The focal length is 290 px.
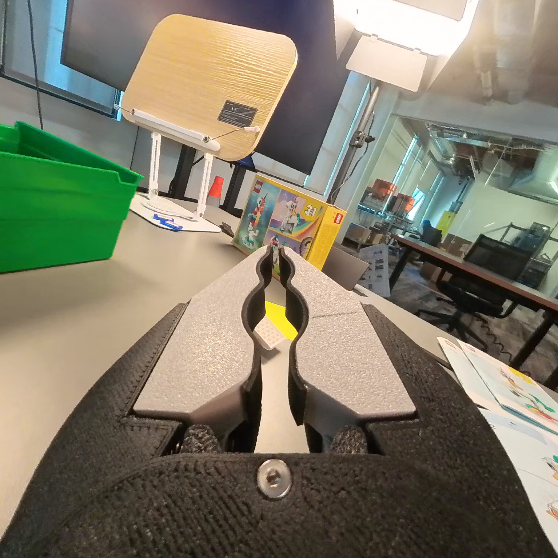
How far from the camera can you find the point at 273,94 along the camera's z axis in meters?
0.500

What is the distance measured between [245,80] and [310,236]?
32.3 cm

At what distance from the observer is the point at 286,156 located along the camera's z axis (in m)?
2.123

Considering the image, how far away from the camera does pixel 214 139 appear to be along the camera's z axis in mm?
518

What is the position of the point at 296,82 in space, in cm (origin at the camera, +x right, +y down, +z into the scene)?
(11.2, -125.6, 185.8)

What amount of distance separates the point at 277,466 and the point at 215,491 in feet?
0.036

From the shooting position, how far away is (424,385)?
70 mm

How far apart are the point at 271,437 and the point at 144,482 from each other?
161mm

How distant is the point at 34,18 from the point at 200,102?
98.87 inches

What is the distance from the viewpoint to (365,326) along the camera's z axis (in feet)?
0.288

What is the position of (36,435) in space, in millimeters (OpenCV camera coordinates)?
(-119, 77, 144)

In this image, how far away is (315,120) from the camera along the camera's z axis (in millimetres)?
2147

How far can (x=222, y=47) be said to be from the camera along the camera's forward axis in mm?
543

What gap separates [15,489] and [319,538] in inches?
5.87

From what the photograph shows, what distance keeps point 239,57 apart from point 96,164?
1.194 ft

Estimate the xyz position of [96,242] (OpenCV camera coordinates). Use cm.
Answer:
(-19.4, -3.9, 30.9)

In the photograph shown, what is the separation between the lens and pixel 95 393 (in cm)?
6.9

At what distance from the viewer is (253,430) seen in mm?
193
